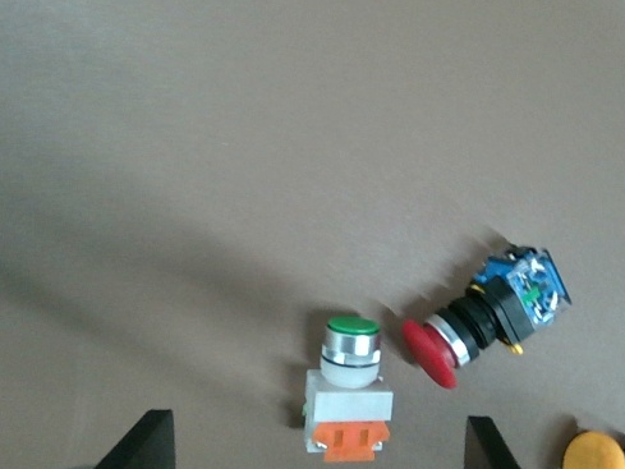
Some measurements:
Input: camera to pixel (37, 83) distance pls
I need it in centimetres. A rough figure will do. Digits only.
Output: 21
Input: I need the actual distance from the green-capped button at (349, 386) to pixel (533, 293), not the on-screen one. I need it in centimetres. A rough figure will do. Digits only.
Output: 10
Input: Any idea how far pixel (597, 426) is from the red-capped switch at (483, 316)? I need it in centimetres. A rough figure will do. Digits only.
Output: 13
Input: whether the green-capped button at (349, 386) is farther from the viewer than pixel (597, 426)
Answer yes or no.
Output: No.
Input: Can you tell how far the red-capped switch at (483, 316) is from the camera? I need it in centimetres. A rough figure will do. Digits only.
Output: 22
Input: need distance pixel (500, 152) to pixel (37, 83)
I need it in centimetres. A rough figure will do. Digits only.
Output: 21
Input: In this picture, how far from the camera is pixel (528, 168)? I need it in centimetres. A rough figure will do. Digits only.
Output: 25
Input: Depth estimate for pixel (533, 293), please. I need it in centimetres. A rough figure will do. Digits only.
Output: 23
